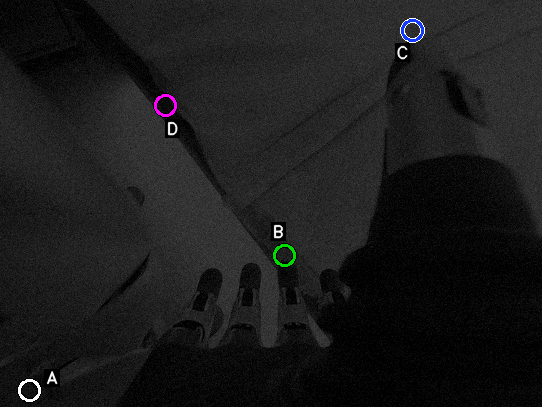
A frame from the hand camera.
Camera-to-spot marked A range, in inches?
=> About 19.5 inches.
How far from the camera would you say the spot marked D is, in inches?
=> The spot marked D sits about 21.7 inches away.
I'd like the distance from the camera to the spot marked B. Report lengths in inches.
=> I'd estimate 17.2 inches.
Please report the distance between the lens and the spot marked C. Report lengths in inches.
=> It's about 12.3 inches away.
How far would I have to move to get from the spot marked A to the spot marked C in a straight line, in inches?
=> Just about 33.7 inches.
